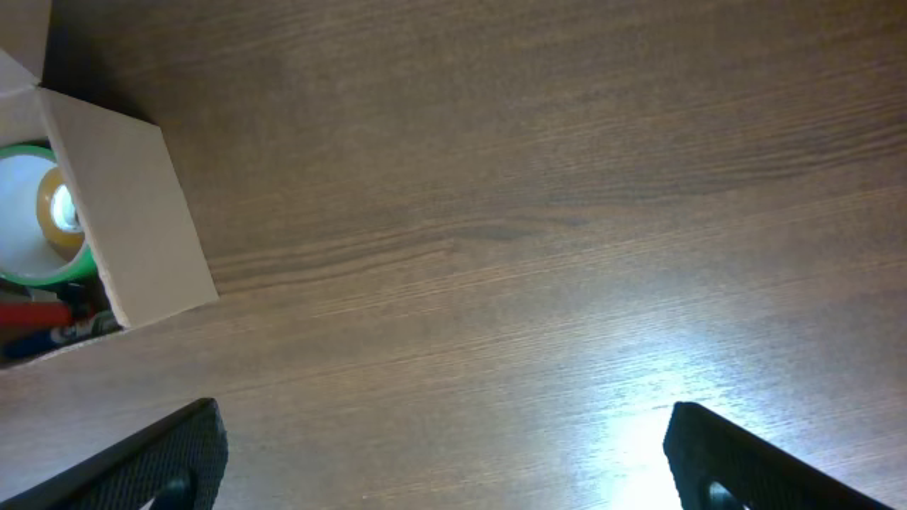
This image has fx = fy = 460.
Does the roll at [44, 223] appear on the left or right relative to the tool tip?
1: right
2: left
2
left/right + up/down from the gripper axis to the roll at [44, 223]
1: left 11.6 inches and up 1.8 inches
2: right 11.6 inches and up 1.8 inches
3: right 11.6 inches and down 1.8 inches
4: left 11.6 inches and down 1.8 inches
4
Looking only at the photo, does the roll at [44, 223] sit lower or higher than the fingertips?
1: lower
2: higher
2
